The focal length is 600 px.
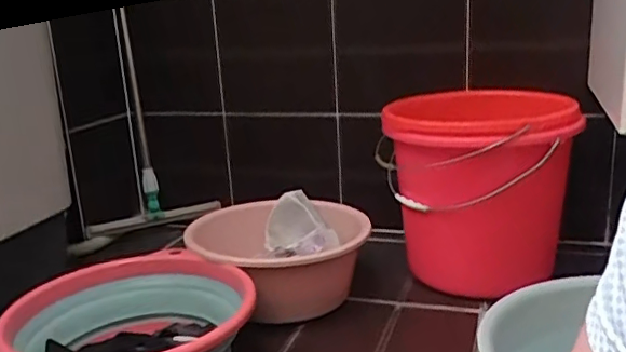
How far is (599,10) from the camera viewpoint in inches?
45.97

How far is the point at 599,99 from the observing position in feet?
3.87

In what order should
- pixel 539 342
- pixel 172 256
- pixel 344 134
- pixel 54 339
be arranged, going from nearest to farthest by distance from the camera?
pixel 539 342 → pixel 54 339 → pixel 172 256 → pixel 344 134

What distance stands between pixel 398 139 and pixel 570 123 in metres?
0.29

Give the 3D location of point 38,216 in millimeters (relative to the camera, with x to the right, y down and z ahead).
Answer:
(-654, 96, 1435)

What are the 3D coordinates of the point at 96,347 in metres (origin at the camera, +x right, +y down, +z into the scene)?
(-0.344, 0.272, 0.960)

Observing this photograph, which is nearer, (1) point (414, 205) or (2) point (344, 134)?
(1) point (414, 205)

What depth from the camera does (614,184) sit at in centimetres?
124.9

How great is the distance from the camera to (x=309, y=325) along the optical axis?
1059 millimetres

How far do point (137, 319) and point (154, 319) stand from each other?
1.10 inches

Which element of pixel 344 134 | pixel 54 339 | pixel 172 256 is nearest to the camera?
pixel 54 339

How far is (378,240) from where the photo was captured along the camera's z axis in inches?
52.15

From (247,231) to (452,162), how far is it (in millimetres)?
466

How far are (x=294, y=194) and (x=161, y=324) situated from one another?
0.39 m

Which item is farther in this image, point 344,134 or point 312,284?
point 344,134

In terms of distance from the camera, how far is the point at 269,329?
1025 mm

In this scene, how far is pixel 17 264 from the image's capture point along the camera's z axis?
41.76 inches

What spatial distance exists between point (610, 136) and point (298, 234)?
67.2cm

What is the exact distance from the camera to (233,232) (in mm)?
1217

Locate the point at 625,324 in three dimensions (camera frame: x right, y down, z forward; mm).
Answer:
(145, 69, 280)

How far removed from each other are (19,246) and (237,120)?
59.2 centimetres

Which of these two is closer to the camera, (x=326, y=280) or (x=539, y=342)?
(x=539, y=342)

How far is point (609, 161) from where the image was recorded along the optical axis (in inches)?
48.51
